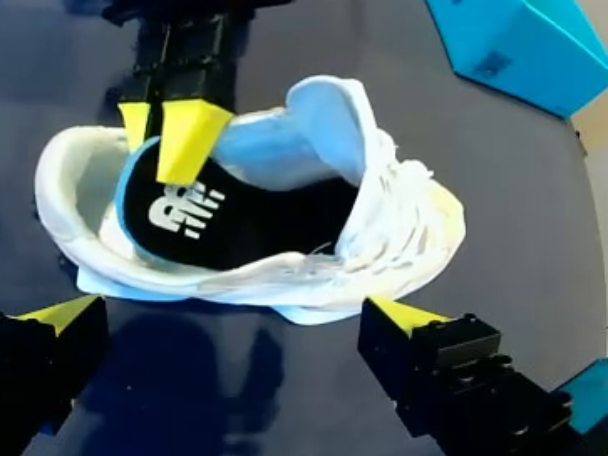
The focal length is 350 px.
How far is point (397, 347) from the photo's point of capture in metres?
0.089

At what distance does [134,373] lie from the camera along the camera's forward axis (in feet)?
0.675

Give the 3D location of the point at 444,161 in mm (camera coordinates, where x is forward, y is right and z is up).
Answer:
(341, 147, 62)

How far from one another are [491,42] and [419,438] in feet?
1.352

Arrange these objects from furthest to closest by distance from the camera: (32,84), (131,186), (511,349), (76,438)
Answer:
1. (511,349)
2. (32,84)
3. (76,438)
4. (131,186)

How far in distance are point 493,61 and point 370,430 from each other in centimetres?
41.5

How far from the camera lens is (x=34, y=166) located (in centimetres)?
20.8

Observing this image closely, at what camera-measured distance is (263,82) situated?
0.291 meters

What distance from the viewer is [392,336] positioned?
0.305 ft

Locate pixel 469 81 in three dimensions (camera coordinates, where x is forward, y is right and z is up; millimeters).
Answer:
(398, 226, 178)

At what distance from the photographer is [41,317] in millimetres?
71

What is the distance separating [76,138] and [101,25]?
0.719 ft

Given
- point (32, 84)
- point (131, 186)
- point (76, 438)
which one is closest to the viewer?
point (131, 186)

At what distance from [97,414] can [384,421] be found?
21.6 centimetres

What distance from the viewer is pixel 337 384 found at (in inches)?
9.91

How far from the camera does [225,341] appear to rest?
0.762ft

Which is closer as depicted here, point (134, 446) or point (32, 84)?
point (134, 446)

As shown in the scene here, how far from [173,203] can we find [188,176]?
1.9 cm

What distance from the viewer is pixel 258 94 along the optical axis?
0.286 metres

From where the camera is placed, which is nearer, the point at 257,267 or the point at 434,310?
the point at 257,267

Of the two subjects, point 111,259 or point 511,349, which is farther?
point 511,349

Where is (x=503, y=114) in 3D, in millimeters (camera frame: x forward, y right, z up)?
(407, 277, 136)

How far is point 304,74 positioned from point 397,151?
11.4cm
